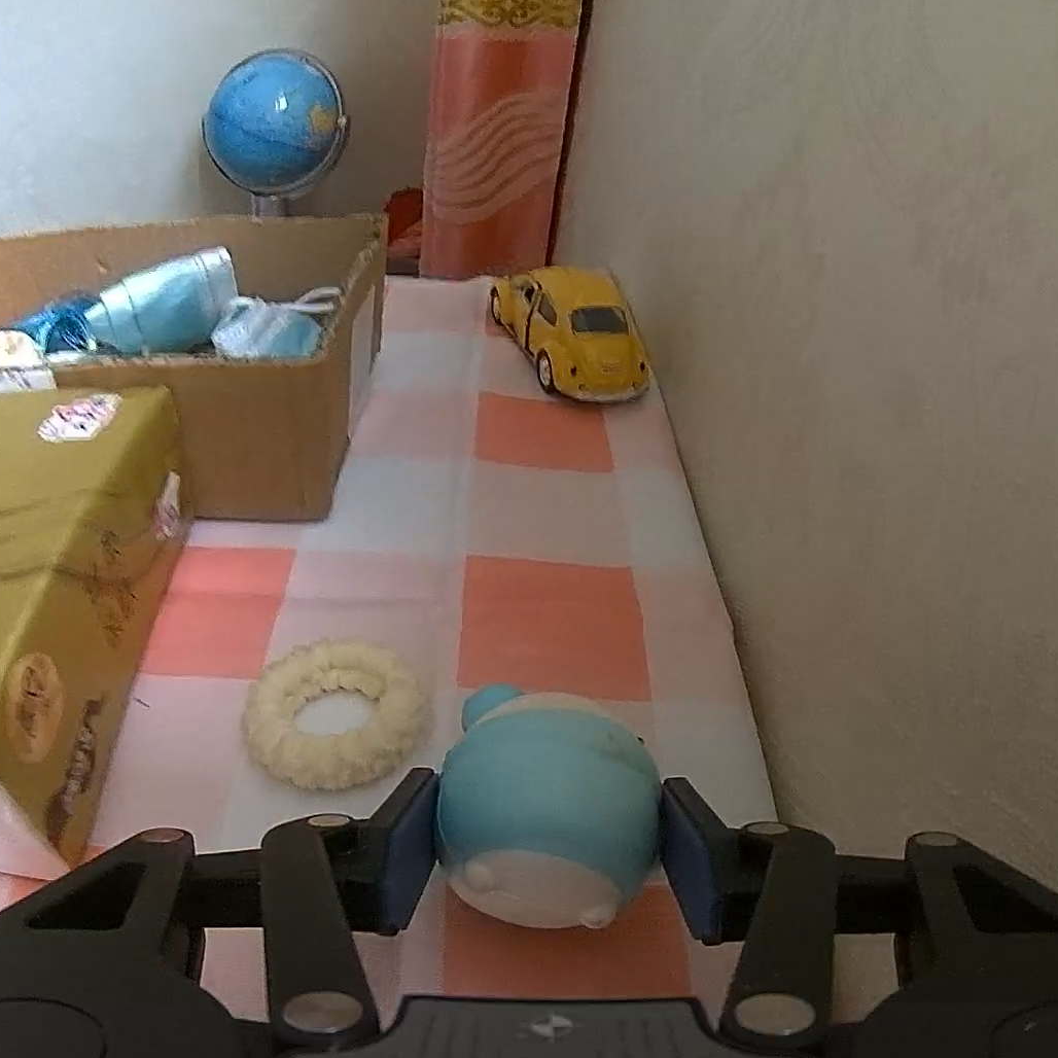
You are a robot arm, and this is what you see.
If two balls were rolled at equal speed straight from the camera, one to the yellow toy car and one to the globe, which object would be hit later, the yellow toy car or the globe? the globe
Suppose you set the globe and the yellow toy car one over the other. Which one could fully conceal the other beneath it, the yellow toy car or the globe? the globe
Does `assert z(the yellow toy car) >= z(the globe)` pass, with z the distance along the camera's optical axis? no
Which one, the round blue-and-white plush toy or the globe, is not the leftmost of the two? the round blue-and-white plush toy
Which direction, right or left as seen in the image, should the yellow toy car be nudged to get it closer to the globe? left
